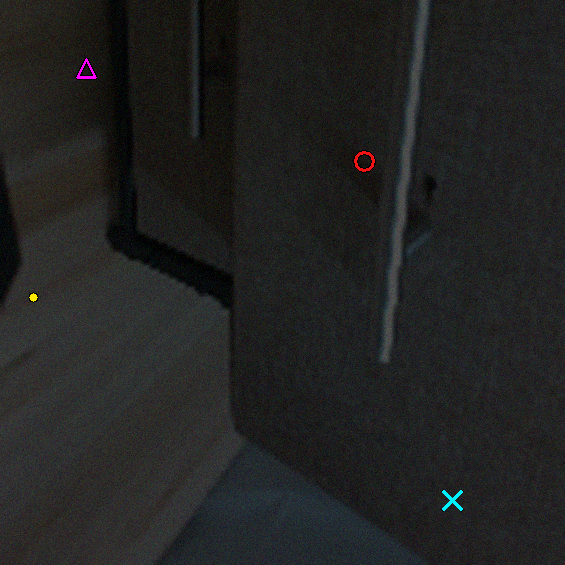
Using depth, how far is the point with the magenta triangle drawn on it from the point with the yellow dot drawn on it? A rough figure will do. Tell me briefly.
Just about 16 cm.
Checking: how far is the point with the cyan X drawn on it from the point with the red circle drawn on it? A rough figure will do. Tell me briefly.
My estimate is 13 cm.
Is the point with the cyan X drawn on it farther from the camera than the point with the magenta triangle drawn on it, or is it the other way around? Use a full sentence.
The point with the magenta triangle drawn on it is farther.
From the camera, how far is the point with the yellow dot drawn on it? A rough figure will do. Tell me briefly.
It's 47 cm away.
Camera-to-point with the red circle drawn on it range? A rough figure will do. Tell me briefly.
Estimated at 25 cm.
